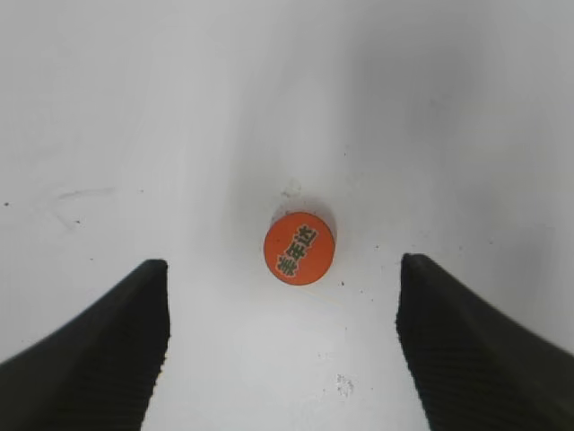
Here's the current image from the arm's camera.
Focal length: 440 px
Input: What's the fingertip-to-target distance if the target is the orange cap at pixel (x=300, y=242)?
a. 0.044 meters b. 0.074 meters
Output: a. 0.044 meters
